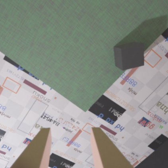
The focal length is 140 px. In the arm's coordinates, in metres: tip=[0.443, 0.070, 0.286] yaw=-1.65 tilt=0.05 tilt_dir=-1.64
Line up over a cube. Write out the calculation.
Cube: pixel (129, 55)
Going straight down, the gripper lands at: (65, 72)
Gap right in the picture ≈ 0.110 m
Gap up in the picture ≈ 0.038 m
Picture right, in the arm's axes = (cos(yaw), sin(yaw)) = (cos(-1.65), sin(-1.65)) = (-0.079, -0.997)
Picture up, in the arm's axes = (-sin(yaw), cos(yaw)) = (0.997, -0.079)
Move = gap right × picture right + gap up × picture up = 0.110 × (-0.079, -0.997) + 0.038 × (0.997, -0.079) = (0.029, -0.113) m
New position = tip + move = (0.443, 0.070) + (0.029, -0.113) = (0.472, -0.043) m
Distance to move = √(0.029² + (-0.113)²) = 0.117 m
Lined up to begin with (within 0.02 m)? 0.117 ≥ 0.02, so no
